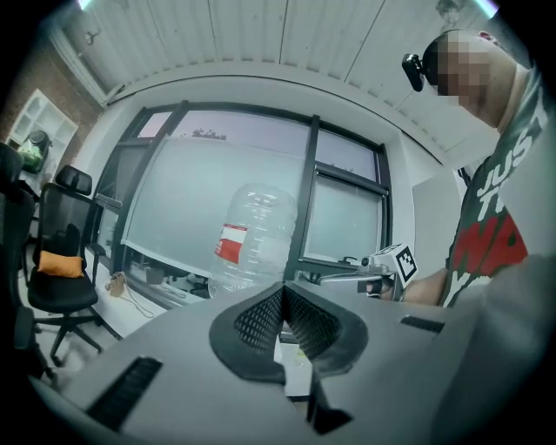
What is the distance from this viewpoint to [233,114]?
47.89 inches

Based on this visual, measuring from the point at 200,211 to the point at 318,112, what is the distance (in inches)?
60.76

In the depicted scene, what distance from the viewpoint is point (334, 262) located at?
3.206 feet

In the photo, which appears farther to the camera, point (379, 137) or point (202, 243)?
point (379, 137)

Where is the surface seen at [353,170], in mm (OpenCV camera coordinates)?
(778, -538, 1190)

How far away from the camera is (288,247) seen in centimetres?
42.7

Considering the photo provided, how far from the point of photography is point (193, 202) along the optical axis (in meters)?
1.02

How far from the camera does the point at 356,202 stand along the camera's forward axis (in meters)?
1.13

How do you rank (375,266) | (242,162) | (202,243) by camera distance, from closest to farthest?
1. (375,266)
2. (202,243)
3. (242,162)

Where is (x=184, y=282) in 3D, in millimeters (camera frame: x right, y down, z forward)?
(-788, 505, 920)

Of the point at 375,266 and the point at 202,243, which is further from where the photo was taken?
the point at 202,243

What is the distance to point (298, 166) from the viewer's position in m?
1.14

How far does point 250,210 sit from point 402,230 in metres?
1.31

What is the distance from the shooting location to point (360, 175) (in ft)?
3.90

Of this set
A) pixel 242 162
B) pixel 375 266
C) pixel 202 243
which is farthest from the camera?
pixel 242 162

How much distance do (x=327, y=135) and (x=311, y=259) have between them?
130.0cm

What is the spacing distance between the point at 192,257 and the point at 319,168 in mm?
1291

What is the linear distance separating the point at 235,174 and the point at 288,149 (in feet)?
1.84

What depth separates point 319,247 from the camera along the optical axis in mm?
1033

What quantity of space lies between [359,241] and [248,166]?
3.965 feet

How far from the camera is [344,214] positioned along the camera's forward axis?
1.10 metres

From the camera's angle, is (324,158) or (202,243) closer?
(202,243)

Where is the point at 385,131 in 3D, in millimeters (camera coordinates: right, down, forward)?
(1219, -1027, 1052)
